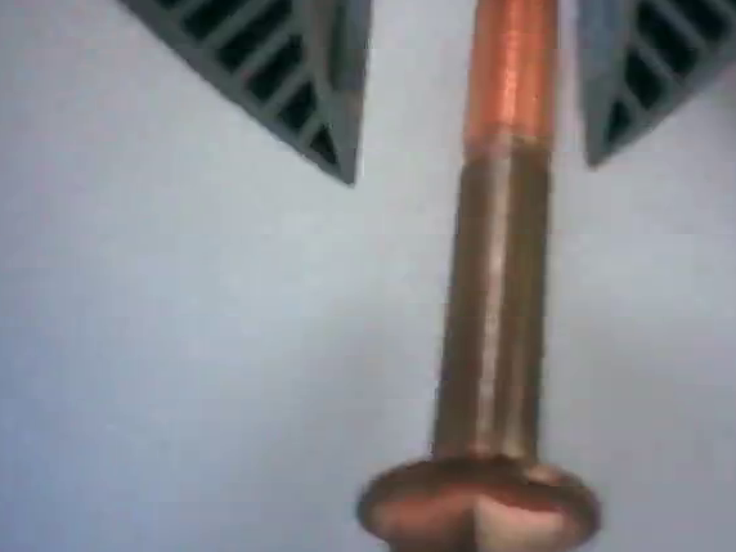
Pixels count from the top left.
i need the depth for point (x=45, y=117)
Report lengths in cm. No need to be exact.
That's 13 centimeters.

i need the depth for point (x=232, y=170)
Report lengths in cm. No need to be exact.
That's 13 centimeters.

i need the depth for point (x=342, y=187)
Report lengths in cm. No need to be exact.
That's 13 centimeters.

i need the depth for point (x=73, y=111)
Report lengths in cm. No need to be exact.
That's 13 centimeters.

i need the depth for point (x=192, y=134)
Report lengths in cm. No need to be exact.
That's 13 centimeters.

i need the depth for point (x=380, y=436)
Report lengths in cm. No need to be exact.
That's 17 centimeters.

